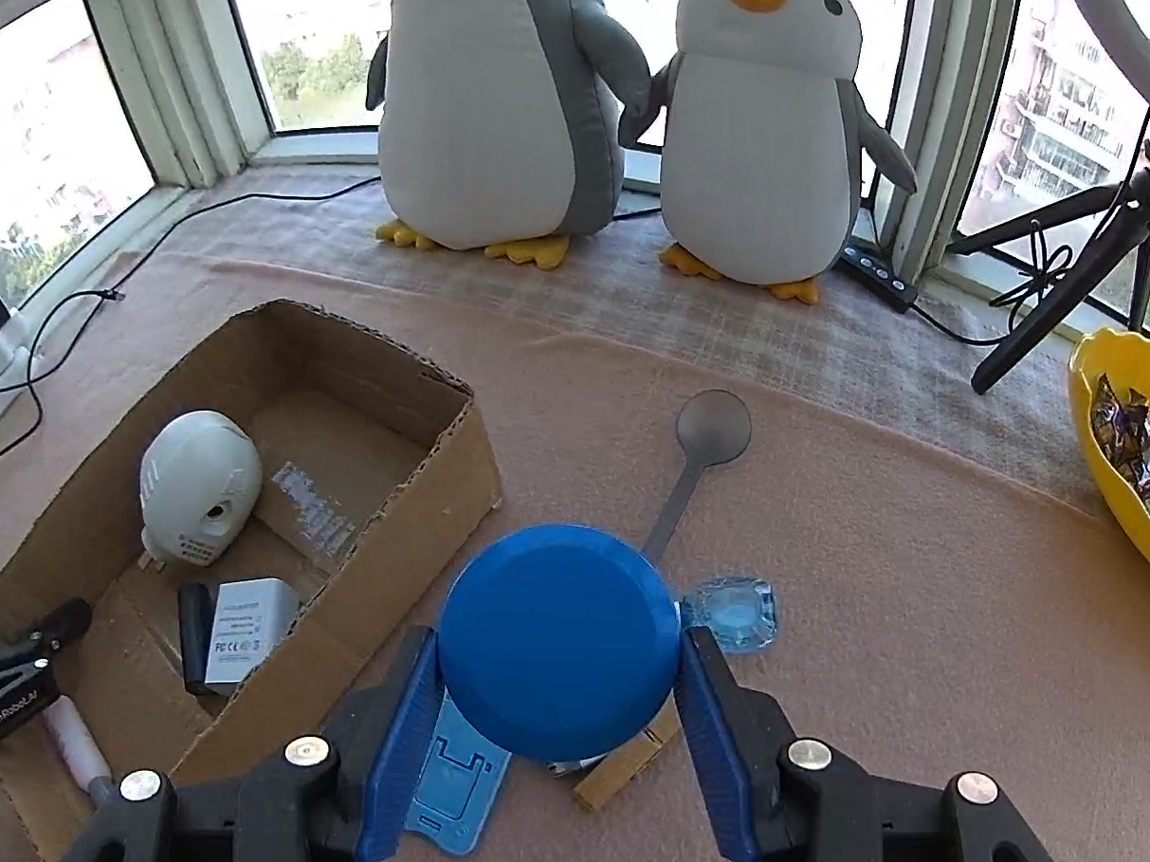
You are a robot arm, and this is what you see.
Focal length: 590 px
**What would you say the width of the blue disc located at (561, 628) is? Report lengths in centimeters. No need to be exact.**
5 centimeters

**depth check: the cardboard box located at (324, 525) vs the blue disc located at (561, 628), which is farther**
The cardboard box

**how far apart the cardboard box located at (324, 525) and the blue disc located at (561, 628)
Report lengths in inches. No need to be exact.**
7 inches

